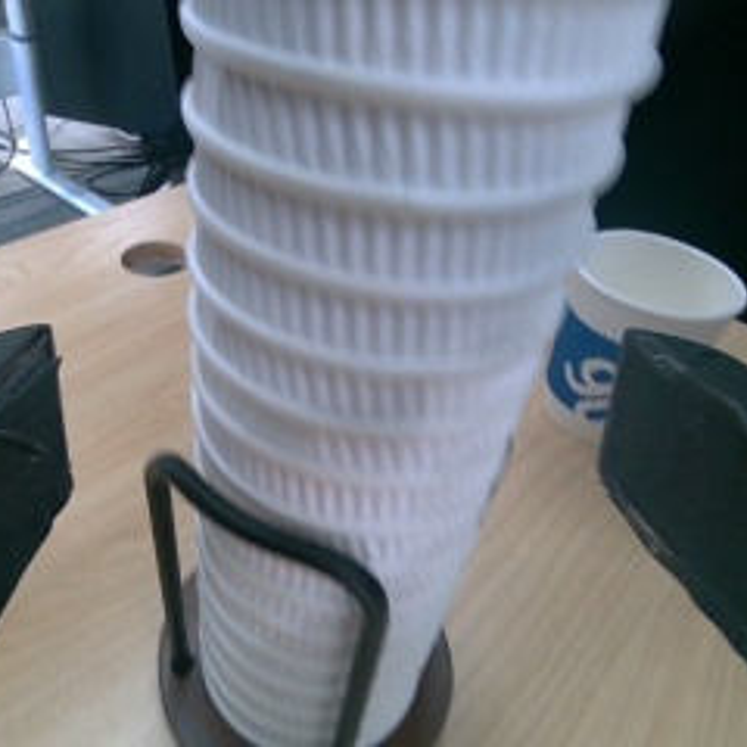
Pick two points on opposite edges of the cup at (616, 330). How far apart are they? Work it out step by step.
Real size: about 11.0 cm
Endpoints: (547, 409), (691, 246)
Size in pixels = sqrt((691 - 547)^2 + (409 - 246)^2) = 217 px
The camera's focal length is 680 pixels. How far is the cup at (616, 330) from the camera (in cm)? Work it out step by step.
Depth = focal length * real size / size in pixels = 680 * 11.0 / 217 = 34.5 cm
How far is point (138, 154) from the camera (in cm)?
209.5
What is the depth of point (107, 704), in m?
0.238
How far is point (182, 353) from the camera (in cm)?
39.6
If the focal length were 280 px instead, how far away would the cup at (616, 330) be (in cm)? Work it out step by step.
Depth = focal length * real size / size in pixels = 280 * 11.0 / 217 = 14.2 cm
